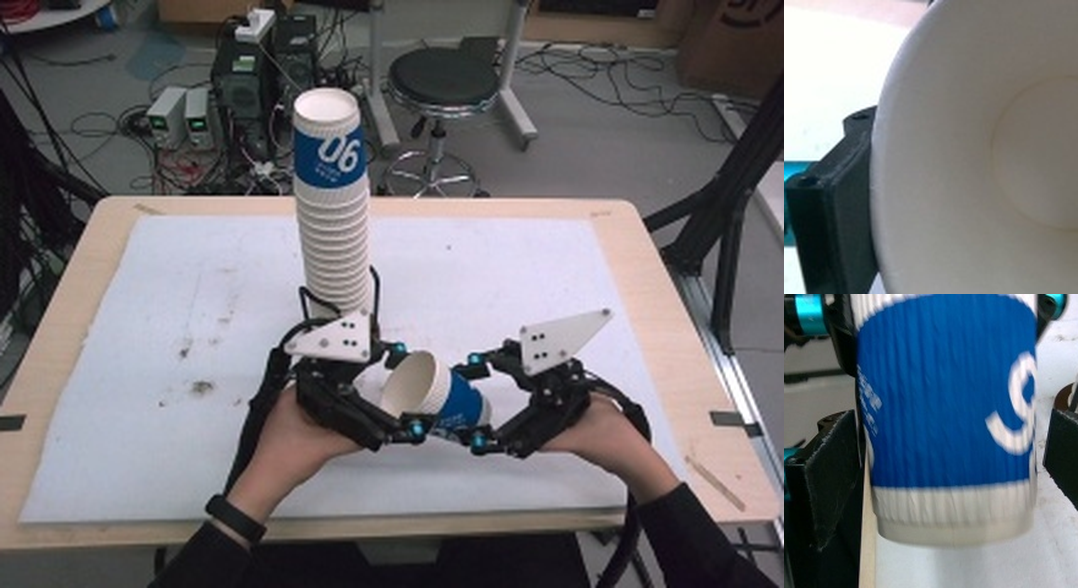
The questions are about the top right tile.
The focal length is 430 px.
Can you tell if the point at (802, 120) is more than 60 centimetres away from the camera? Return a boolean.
false
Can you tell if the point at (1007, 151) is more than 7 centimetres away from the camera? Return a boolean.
true
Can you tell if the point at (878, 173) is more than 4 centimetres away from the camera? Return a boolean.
true
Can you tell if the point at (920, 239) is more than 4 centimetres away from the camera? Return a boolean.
true
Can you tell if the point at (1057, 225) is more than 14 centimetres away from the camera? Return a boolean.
false
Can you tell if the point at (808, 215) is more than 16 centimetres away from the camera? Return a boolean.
false
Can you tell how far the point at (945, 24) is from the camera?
7.8 centimetres
